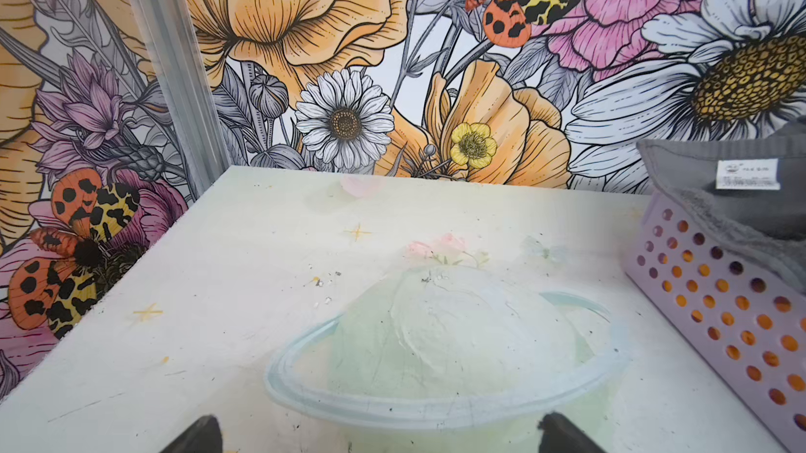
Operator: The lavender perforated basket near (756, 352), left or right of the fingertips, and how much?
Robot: 0.239 m right
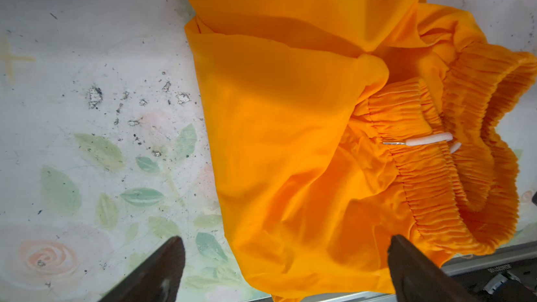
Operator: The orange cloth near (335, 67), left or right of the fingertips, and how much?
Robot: 0.035 m right
